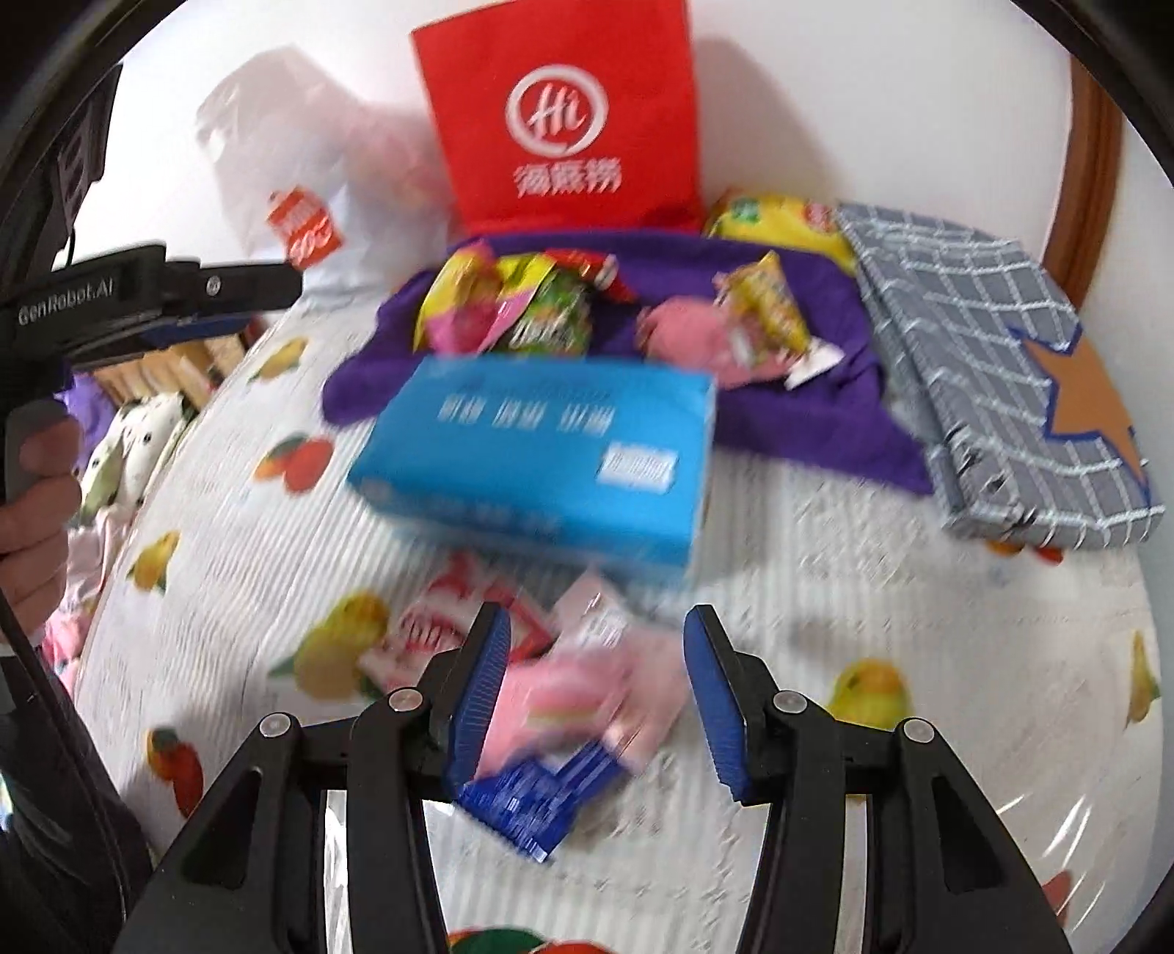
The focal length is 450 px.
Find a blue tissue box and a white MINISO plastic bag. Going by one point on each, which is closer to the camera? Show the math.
Blue tissue box: at (552, 459), depth ≈ 17.0 cm
White MINISO plastic bag: at (336, 183), depth ≈ 28.7 cm
Depths: 17.0 < 28.7
Closer: blue tissue box
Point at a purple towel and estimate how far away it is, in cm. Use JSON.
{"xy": [833, 422], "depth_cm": 19.9}
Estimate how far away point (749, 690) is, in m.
0.08
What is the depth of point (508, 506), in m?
0.17
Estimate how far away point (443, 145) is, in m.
0.30
